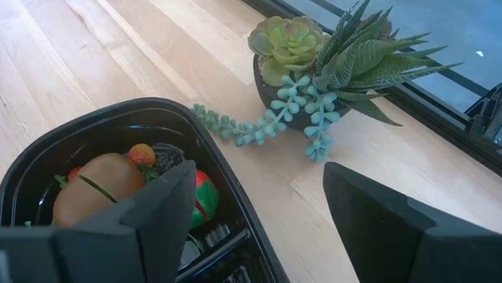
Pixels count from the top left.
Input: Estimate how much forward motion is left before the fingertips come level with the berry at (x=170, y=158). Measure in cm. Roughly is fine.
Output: 12cm
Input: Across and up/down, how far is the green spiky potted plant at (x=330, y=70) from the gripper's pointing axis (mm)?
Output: 55mm to the right / 30mm up
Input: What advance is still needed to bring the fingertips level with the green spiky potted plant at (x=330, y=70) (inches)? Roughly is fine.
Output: 4in
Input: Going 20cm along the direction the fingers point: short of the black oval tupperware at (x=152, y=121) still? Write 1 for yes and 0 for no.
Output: 0
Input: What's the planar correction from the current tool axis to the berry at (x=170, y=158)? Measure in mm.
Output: 69mm to the left / 48mm down
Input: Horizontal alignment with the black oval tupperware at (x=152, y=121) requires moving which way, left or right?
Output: left
